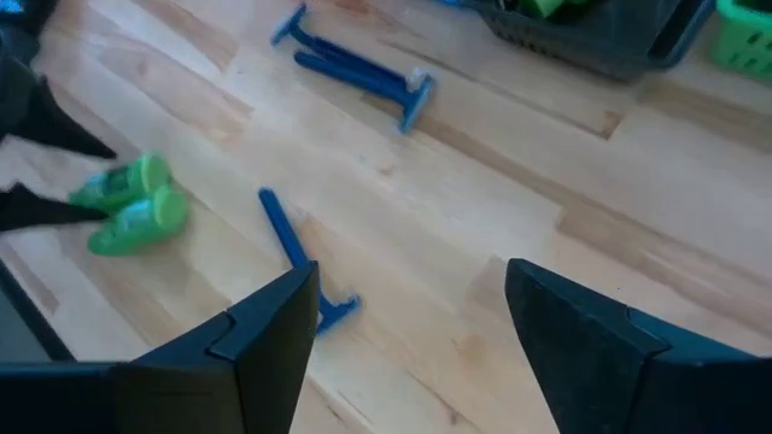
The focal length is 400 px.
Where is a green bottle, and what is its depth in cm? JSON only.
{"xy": [151, 218], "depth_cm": 29.4}
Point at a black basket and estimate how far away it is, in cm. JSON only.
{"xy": [623, 37], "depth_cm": 22.1}
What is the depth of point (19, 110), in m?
0.291
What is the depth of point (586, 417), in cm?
7.8
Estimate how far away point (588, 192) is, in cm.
22.0
